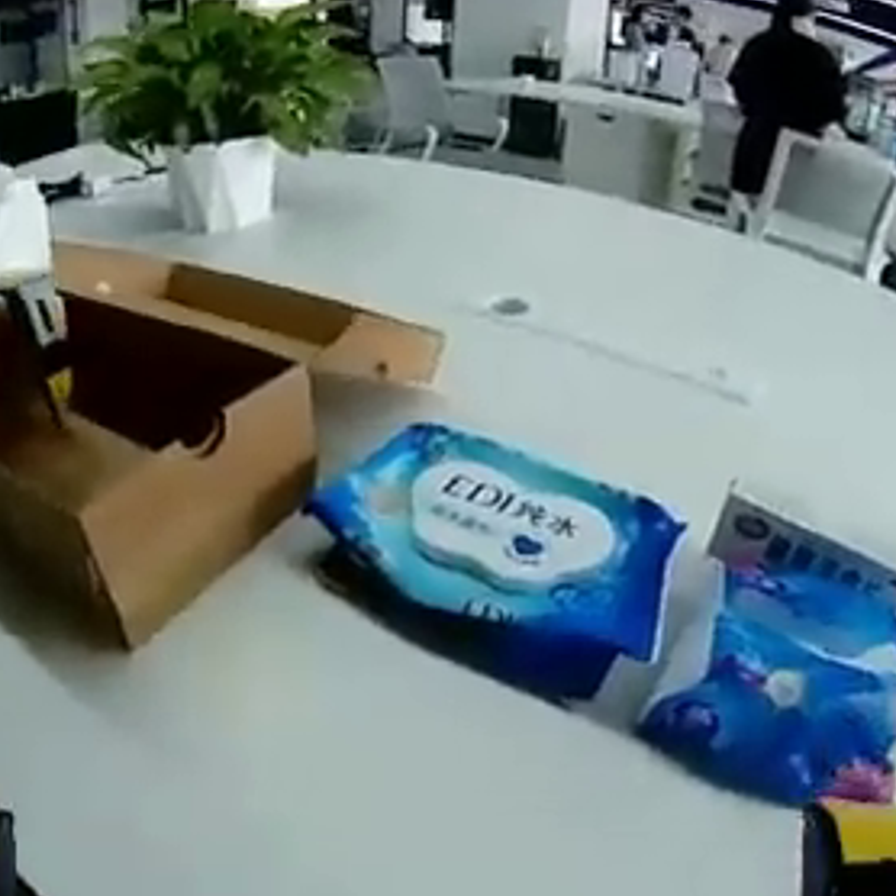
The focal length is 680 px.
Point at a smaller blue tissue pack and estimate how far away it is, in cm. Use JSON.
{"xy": [514, 562], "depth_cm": 32.3}
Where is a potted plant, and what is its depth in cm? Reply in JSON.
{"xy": [227, 82], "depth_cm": 68.1}
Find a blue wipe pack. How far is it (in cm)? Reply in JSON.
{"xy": [784, 694], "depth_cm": 24.5}
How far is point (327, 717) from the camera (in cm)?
29.8
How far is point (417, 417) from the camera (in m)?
0.484
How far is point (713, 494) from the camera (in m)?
0.426
